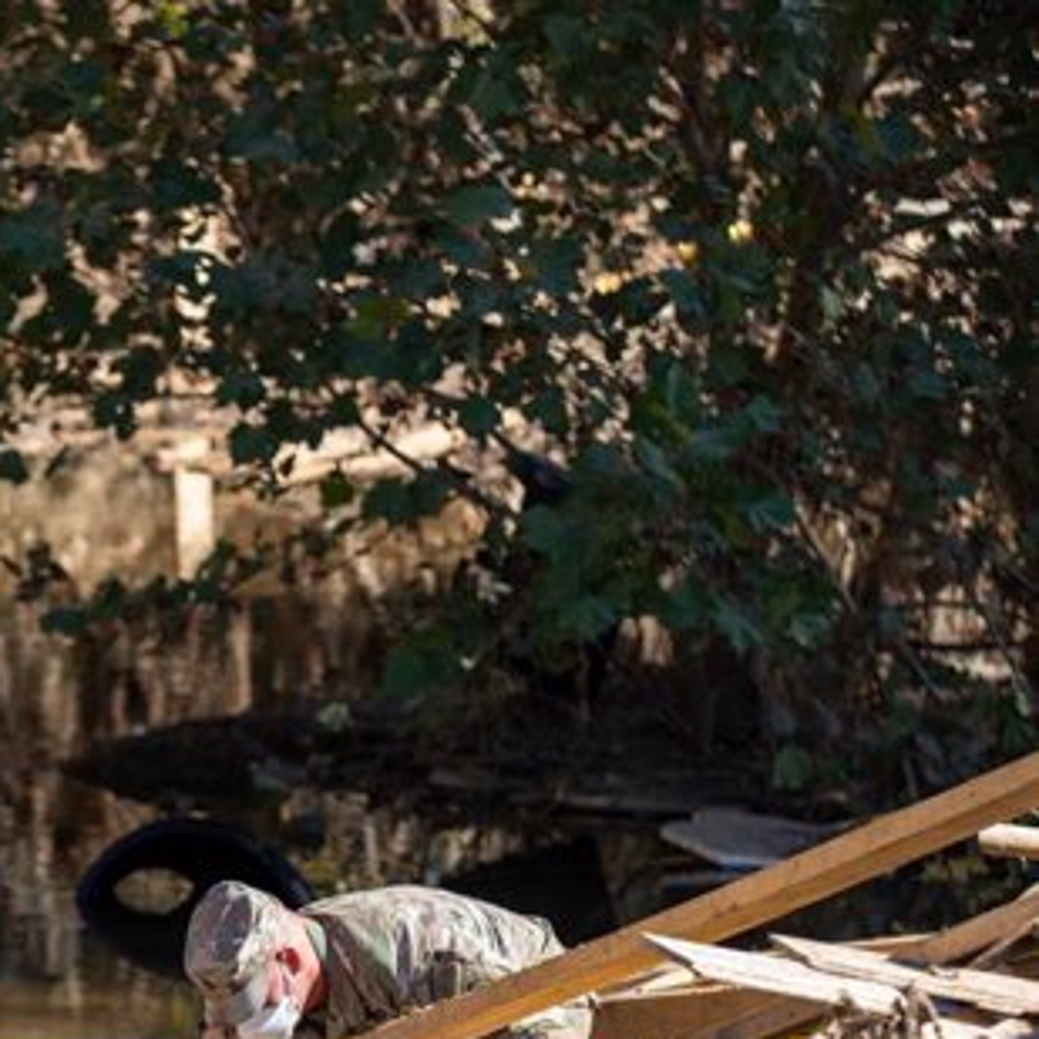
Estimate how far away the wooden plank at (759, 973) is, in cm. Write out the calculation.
Edges: (653, 949), (902, 1001)
Physical span ≈ 34.2 cm
Span in the image = √((902 - 653)² + (1001 - 949)²) = 254 px
Focal length ≈ 6600 px
Distance from the camera = focal length × physical span / span in the image = 6600 × 34.2 / 254 = 888.7 cm
